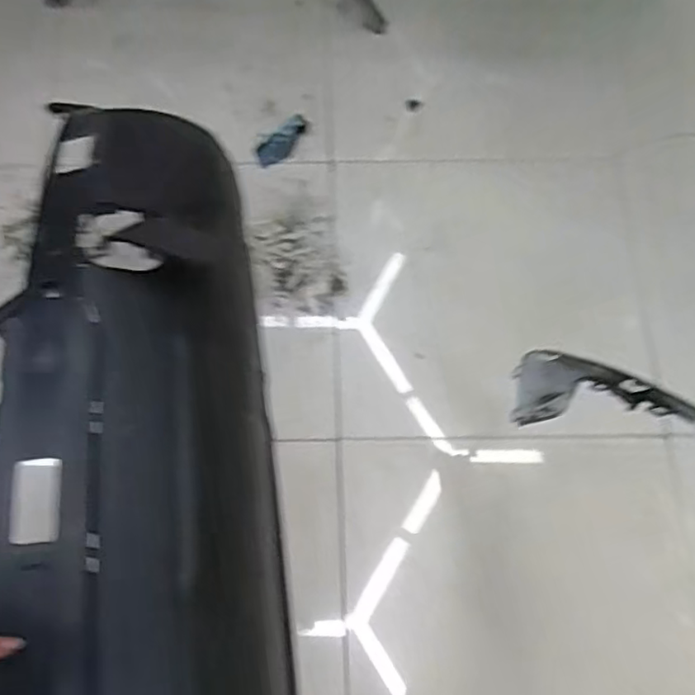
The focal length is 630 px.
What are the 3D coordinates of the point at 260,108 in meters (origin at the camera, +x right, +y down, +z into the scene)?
(-0.201, -0.526, 1.460)

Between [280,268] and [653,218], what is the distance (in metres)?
0.764

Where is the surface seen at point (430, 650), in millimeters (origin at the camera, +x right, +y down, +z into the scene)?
(165, 613, 1223)

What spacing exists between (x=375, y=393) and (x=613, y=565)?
54.9cm

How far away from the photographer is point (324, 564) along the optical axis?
105.1 cm

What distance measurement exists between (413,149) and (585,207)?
37.9cm

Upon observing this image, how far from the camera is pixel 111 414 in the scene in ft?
1.952

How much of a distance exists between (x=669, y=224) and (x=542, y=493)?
608 millimetres

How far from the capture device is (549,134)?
1429mm

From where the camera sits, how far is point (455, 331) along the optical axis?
1.216m

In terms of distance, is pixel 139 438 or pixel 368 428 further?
pixel 368 428

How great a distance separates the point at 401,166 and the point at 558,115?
35.4cm

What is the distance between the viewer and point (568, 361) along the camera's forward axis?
834 mm

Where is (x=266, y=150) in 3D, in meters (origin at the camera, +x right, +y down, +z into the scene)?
(-0.182, -0.418, 1.401)

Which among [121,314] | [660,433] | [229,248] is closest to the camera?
[121,314]

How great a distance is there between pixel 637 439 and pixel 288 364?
644mm

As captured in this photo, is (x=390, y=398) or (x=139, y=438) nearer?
(x=139, y=438)

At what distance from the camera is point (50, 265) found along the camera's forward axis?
665 millimetres

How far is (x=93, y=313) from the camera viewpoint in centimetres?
64.8

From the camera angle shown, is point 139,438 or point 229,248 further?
point 229,248

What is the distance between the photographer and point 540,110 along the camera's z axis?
144.4 cm

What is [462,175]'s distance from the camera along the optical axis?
1.394 meters

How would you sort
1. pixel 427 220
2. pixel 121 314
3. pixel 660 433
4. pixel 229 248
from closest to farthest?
1. pixel 121 314
2. pixel 229 248
3. pixel 660 433
4. pixel 427 220
